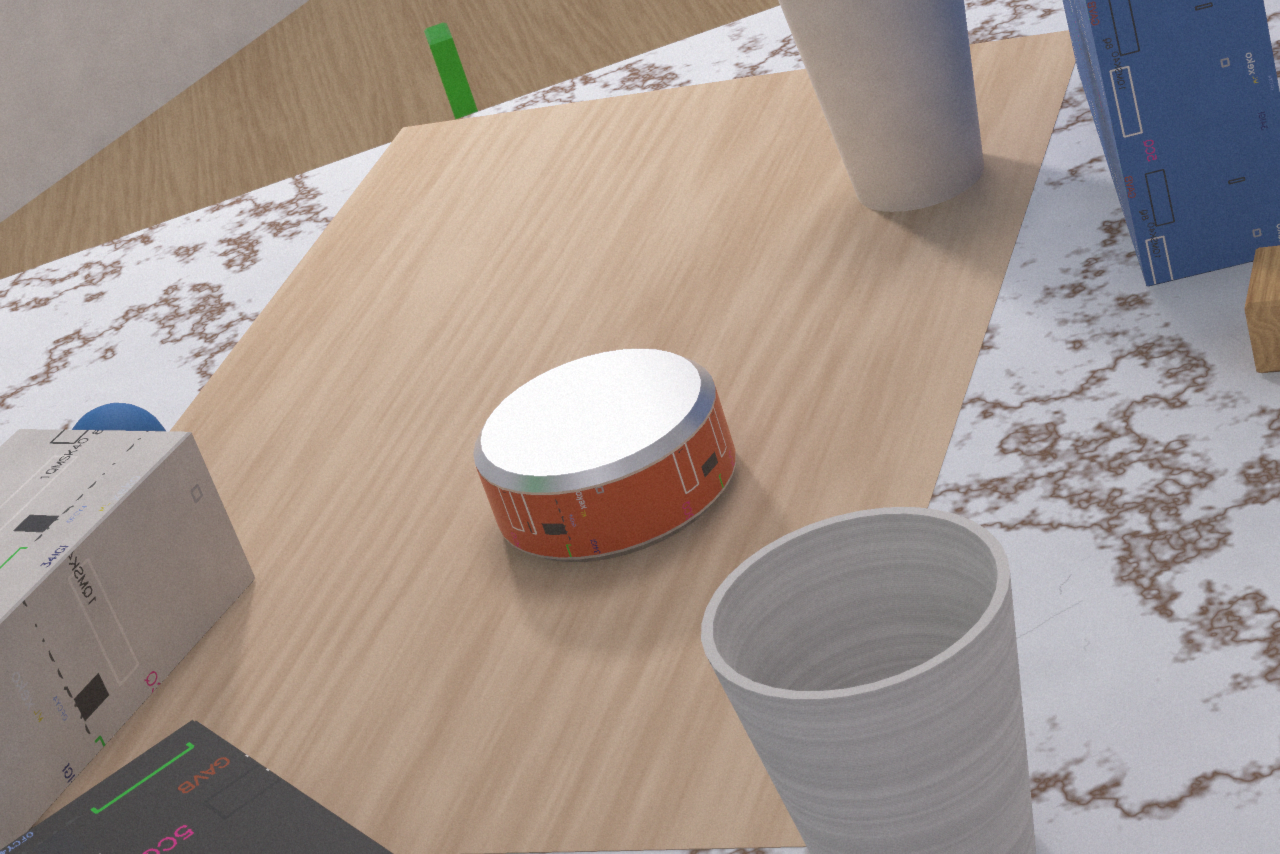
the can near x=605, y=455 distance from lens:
82.8 centimeters.
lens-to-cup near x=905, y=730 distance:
60.1 centimeters.
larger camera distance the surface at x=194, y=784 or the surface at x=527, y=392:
The surface at x=527, y=392.
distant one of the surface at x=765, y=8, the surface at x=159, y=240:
The surface at x=765, y=8.
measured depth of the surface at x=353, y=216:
114.7 centimeters.
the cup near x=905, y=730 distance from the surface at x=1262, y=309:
27.1 centimeters.
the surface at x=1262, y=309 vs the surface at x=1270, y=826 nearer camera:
The surface at x=1270, y=826.
